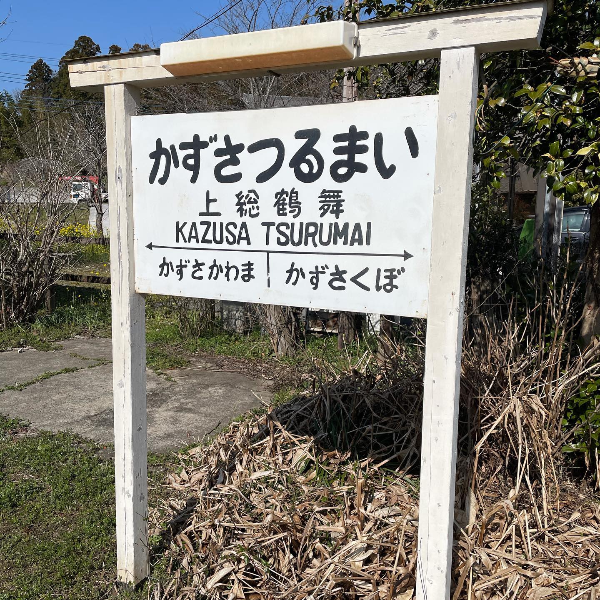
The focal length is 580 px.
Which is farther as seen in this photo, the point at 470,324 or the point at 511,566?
the point at 470,324

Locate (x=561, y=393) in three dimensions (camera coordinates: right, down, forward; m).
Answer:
(1.42, 0.50, 3.13)

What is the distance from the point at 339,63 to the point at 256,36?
321 millimetres

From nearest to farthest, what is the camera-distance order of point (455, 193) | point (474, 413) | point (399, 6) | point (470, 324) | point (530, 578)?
1. point (455, 193)
2. point (530, 578)
3. point (474, 413)
4. point (399, 6)
5. point (470, 324)

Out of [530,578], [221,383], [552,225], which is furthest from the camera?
[552,225]

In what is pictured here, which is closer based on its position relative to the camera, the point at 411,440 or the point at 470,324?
the point at 411,440

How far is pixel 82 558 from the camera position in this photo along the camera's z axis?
9.62ft

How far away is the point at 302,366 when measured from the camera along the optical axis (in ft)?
19.6

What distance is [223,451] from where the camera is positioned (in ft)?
11.3

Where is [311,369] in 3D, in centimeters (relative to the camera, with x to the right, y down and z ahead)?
(9, 55, 457)

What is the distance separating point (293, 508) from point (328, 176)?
5.09 feet

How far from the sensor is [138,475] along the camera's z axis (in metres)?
2.74

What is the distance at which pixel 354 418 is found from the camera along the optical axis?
3441 mm

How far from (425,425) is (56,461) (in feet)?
9.72

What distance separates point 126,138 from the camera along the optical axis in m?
2.58

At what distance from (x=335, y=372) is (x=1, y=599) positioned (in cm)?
240

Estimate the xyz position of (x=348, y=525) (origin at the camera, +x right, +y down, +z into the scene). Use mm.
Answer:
(218, 1005, 2576)

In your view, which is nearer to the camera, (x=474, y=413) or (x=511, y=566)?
(x=511, y=566)

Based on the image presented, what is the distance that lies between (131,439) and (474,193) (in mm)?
4195

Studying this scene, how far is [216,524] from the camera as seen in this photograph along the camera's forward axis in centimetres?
284

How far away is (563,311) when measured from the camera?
3834 mm

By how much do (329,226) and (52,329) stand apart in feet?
21.0

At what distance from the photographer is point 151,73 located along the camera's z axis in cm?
247
